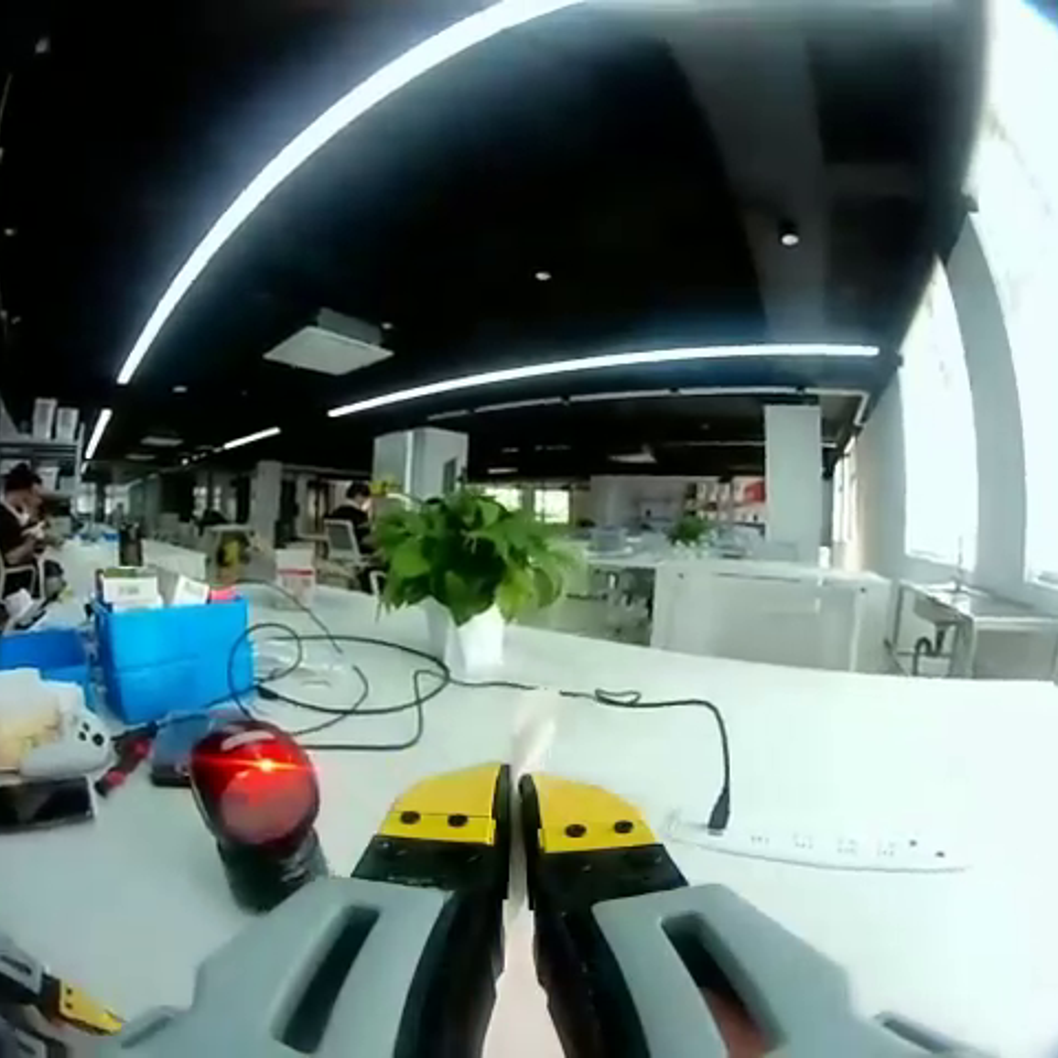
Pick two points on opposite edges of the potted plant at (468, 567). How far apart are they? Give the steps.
Real size ≈ 25.3 cm
Opposite edges: (406, 508), (517, 615)
Apparent size = √((517 - 406)² + (615 - 508)²) = 154 px
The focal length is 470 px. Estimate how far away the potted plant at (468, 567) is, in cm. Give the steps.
Distance = focal length · real size / apparent size = 470 · 25.3 / 154 = 77.2 cm
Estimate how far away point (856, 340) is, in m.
3.040
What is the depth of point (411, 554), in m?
0.705
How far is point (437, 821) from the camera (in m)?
0.078
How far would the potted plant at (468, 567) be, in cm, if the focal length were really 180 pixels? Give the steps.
Distance = focal length · real size / apparent size = 180 · 25.3 / 154 = 29.6 cm
